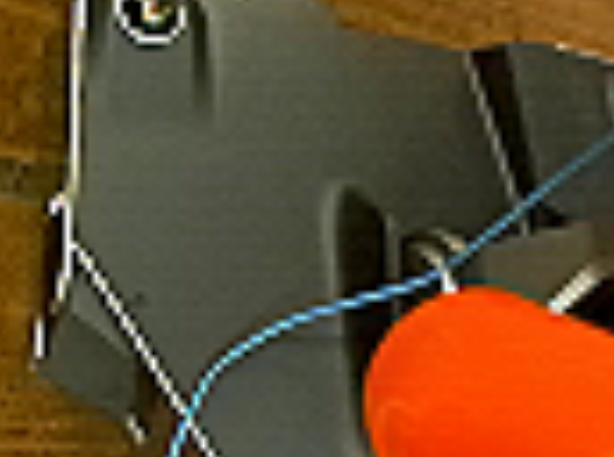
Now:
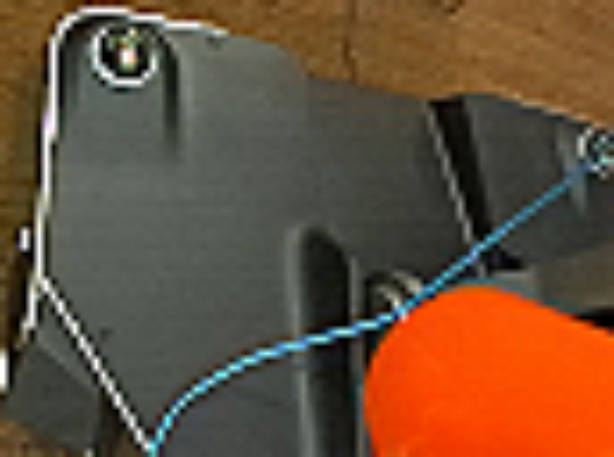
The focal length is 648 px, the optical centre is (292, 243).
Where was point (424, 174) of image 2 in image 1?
[466, 129]
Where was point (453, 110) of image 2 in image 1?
[495, 62]
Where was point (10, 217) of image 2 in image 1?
[43, 182]
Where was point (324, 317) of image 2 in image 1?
[359, 280]
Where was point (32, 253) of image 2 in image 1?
[62, 218]
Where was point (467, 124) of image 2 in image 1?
[510, 76]
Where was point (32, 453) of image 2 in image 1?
[70, 416]
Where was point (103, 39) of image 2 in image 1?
out of view
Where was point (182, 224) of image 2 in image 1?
[213, 186]
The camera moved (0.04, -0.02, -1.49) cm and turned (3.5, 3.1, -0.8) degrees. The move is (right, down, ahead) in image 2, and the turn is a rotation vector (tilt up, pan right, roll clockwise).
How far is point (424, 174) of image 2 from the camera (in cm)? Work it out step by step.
In image 1: (466, 129)
Lens distortion: small
Without the rotation = (466, 129) rotated by (-3.5, -3.1, 0.8) degrees = (429, 173)
Disparity in x = 429 - 424 = 5 px, too small to triangulate
Estimated depth ~ 69.2 cm
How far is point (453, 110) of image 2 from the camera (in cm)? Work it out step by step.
In image 1: (495, 62)
Lens distortion: small
Without the rotation = (495, 62) rotated by (-3.5, -3.1, 0.8) degrees = (457, 109)
Disparity in x = 457 - 453 = 4 px, too small to triangulate
Estimated depth ~ 71.4 cm
